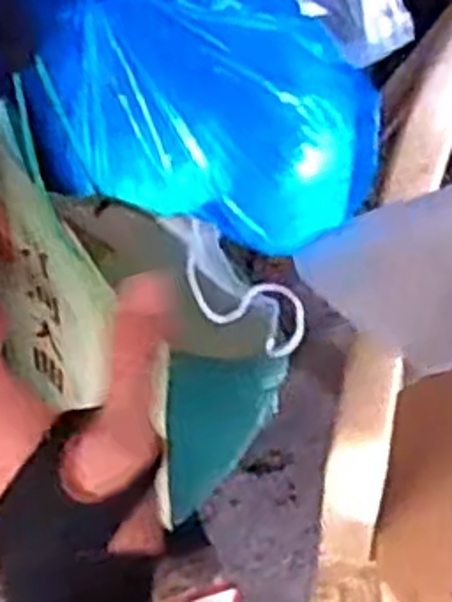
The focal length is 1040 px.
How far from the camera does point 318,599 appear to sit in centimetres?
101.2

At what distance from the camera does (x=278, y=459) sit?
4.291 feet

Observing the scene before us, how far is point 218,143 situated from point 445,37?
0.341 m

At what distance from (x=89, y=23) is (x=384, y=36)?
5.84 inches

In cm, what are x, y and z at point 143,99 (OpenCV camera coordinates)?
(-4.2, -10.4, 56.0)

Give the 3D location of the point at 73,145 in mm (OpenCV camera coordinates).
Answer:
(-79, -79, 557)

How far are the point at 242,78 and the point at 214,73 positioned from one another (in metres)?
0.015

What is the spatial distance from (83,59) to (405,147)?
1.242 feet

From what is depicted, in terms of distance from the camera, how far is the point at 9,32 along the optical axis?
46.7 centimetres

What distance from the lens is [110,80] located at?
550mm

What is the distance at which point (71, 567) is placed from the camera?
0.348 metres

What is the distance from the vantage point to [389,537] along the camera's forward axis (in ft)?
2.858

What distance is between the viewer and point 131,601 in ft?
1.159

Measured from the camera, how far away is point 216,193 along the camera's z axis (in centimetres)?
60.3

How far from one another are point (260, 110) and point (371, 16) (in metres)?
0.073

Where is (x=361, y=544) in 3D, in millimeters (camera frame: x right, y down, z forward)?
(116, 209, 873)

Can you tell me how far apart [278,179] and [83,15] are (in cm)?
13.2

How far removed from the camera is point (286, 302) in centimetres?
48.3
